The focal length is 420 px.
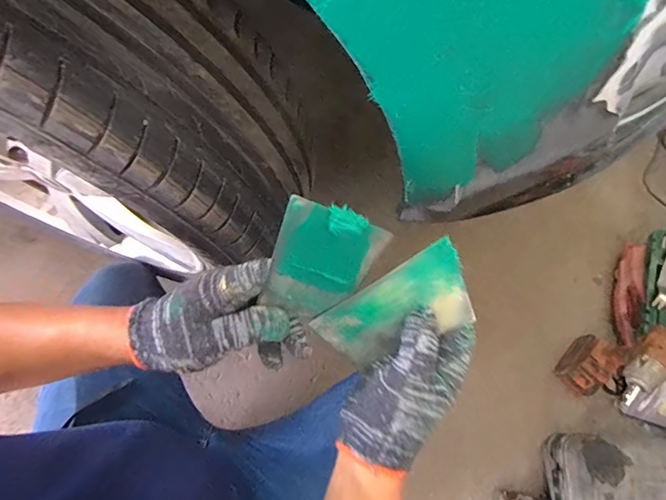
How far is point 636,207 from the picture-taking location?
110.0 centimetres

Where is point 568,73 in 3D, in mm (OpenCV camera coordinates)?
(157, -118, 282)

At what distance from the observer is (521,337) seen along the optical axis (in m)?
0.962

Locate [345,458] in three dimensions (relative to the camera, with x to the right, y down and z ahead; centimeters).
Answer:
(1.0, 16.1, 32.7)

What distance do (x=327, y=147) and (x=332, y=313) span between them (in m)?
0.700

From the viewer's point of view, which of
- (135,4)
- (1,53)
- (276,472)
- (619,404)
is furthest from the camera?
(619,404)

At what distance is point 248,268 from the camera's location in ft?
1.012

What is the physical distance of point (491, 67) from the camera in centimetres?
26.6

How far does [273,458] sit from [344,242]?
0.408m

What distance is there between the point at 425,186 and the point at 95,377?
49.7 centimetres

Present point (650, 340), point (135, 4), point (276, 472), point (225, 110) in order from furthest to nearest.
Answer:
point (650, 340) > point (276, 472) > point (225, 110) > point (135, 4)

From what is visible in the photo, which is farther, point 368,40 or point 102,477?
point 102,477

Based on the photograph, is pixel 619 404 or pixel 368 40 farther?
pixel 619 404

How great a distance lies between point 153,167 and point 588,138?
15.20 inches

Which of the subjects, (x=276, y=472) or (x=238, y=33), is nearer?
(x=238, y=33)

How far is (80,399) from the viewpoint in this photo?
0.560 meters

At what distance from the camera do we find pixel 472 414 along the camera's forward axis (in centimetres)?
90.1

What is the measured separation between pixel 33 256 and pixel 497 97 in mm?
990

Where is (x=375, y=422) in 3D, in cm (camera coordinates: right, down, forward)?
(3.0, 12.1, 29.8)

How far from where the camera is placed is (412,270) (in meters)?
0.318

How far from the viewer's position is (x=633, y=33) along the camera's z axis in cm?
26.9

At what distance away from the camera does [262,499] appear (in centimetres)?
52.5

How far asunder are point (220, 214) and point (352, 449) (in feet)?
0.779
